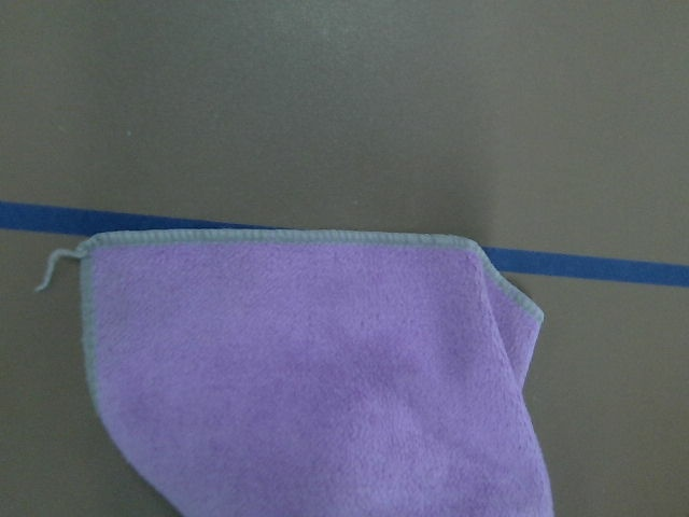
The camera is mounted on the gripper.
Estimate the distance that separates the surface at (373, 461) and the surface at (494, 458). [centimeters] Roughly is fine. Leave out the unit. 5
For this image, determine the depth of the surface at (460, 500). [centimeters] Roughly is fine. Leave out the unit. 18
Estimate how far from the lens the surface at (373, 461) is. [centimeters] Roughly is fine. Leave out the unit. 18
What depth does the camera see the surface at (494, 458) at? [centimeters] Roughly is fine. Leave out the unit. 20
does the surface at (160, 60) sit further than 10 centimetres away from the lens yes
